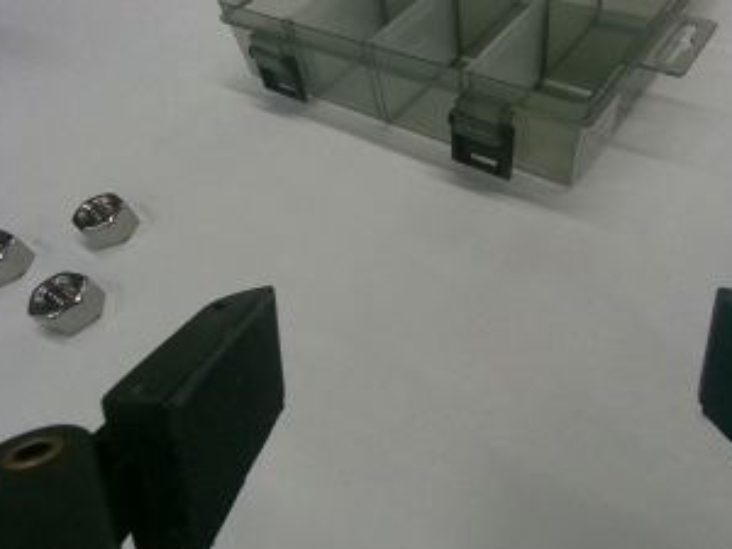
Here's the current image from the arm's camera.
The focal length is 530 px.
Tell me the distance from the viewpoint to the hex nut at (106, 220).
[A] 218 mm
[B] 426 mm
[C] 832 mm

A

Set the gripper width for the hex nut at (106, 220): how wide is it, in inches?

0.8 in.

